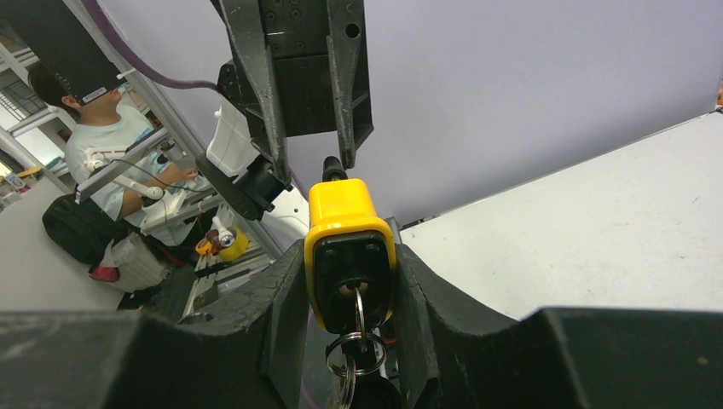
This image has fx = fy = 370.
Q1. Tell me the distance between the camera and the thin silver-bladed key at x=355, y=299.
A1. 11.2 cm

Q2. Point x=420, y=272 or point x=459, y=45: which one is farther away from the camera?
A2. point x=459, y=45

Q3. How far does point x=176, y=214 lie from the point of view of this shot?
A3. 132.2 cm

Q4. Based on this photo, what's the distance between the thin silver-bladed key at x=355, y=299 and point x=88, y=272?
A4. 277.8 cm

Q5. Depth estimate for point x=88, y=272, please.
A5. 228.3 cm

Q6. I need to know: is point x=166, y=348 over 2 cm from the camera?
A6. yes

